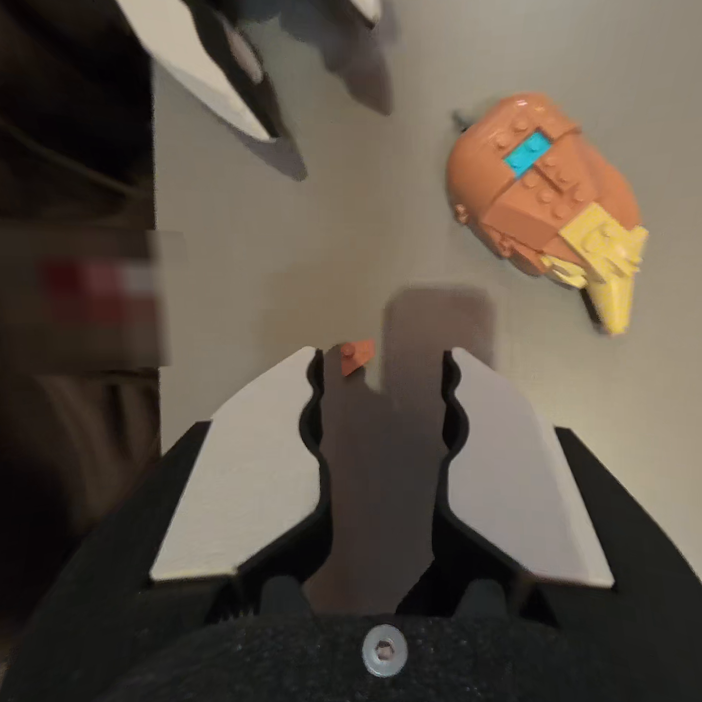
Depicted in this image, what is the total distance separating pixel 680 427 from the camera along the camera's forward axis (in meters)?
0.137

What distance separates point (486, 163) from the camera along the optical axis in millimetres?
144

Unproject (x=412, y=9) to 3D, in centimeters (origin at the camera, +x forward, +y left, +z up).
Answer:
(19.8, -3.2, 16.2)

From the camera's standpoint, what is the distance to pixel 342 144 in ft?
0.662

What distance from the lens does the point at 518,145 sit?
142 millimetres

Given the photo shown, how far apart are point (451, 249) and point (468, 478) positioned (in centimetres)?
12.5

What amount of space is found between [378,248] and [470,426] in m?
0.119

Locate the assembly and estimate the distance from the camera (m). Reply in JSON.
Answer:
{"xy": [540, 193], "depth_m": 0.140}

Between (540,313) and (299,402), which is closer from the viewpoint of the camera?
(299,402)

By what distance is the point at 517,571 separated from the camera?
2.31 inches

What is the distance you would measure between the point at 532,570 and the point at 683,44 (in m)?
0.214

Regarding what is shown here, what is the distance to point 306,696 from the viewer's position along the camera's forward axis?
0.143 ft

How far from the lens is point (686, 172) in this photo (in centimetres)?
14.8

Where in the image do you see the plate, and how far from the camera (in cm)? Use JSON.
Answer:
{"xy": [357, 357], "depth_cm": 18.1}

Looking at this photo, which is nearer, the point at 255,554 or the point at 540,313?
the point at 255,554

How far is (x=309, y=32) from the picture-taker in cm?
21.6

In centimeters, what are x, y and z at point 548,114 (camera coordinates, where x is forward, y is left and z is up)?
(13.9, -7.1, 8.3)

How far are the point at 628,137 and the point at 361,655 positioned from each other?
0.203 metres

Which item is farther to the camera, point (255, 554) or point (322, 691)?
point (255, 554)
